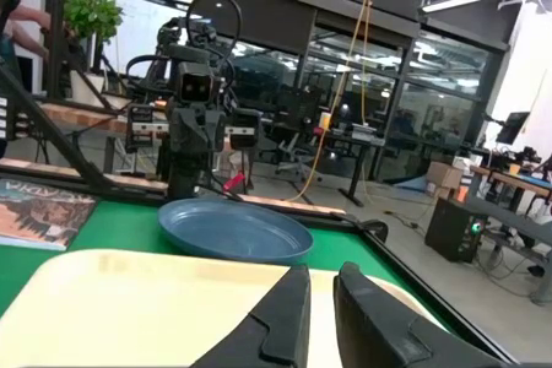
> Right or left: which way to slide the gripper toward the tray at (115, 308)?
left
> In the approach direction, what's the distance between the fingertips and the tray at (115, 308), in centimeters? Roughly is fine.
about 26 cm
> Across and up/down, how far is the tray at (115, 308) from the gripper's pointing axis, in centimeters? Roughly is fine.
left: 19 cm and down: 17 cm
